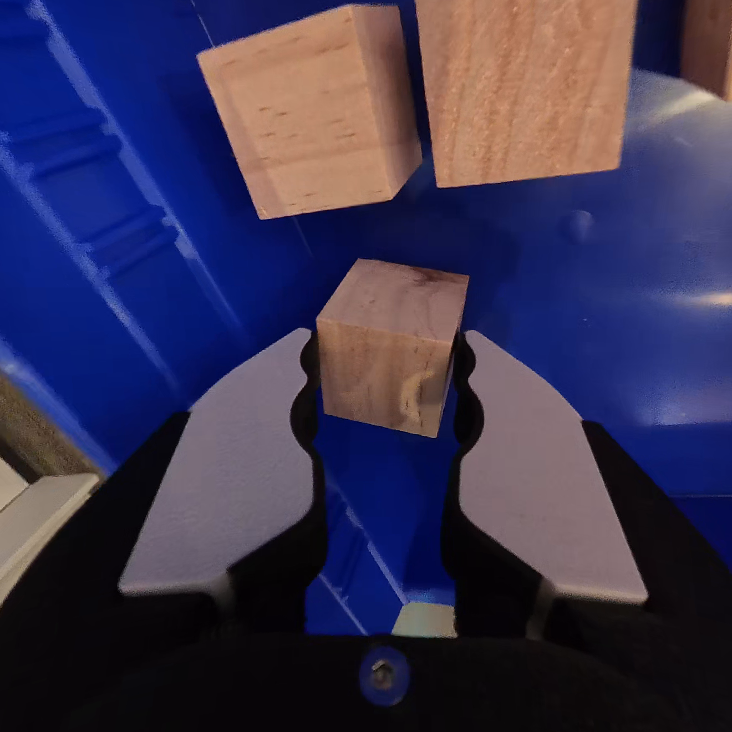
| point [481, 321] camera depth (centimetres) | 16.5 |
| straight-line distance the small plain wooden cube at [389, 351] to the deep blue plastic bin at [46, 130] (centimetres) | 9.1 |
| closer to camera (point [652, 338] vs the small plain wooden cube at [389, 351]) | small plain wooden cube at [389, 351] |
